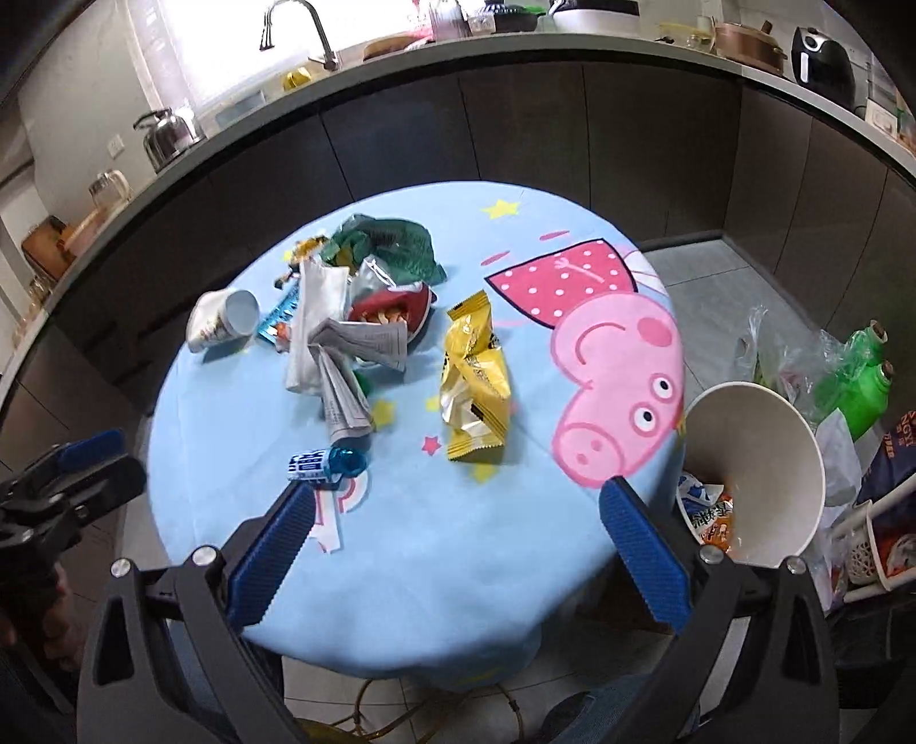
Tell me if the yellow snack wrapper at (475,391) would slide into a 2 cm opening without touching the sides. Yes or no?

no

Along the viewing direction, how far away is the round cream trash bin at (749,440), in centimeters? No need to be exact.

32 cm

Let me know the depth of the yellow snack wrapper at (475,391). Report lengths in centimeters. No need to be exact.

19 cm

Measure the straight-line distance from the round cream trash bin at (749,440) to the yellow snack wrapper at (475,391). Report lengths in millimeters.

377 mm

